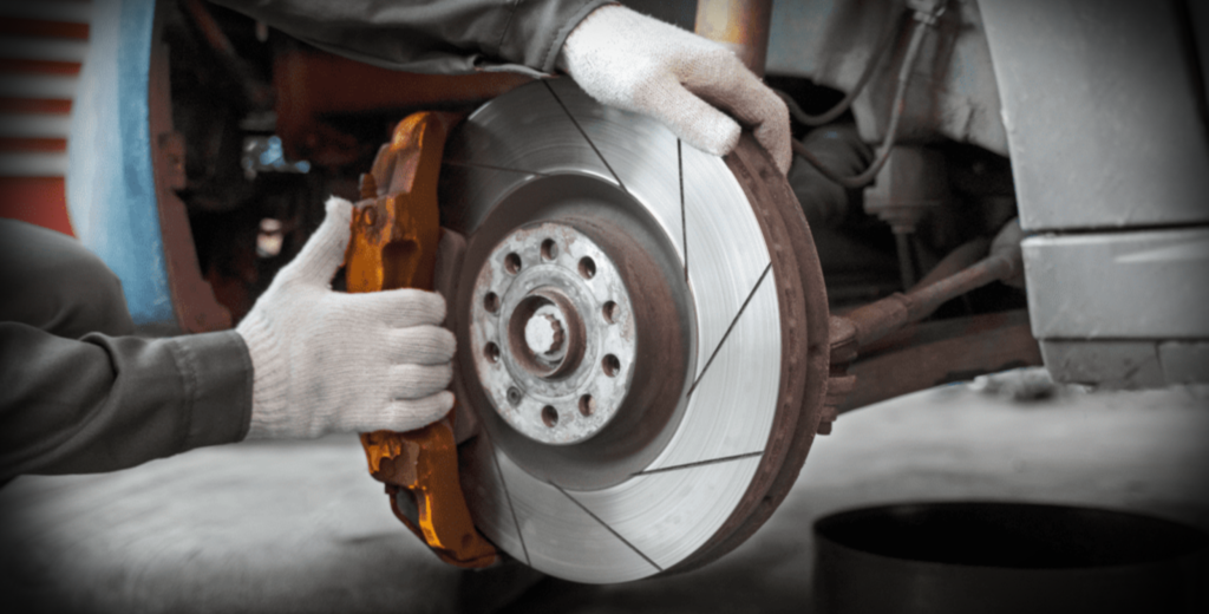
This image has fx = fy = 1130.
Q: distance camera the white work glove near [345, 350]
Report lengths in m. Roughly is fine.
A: 0.81 metres
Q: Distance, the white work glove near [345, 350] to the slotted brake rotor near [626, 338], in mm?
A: 206 millimetres
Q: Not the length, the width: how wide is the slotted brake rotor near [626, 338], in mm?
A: 350 millimetres
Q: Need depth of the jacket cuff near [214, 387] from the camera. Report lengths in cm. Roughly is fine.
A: 77 centimetres
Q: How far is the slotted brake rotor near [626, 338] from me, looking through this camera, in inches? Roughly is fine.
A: 30 inches
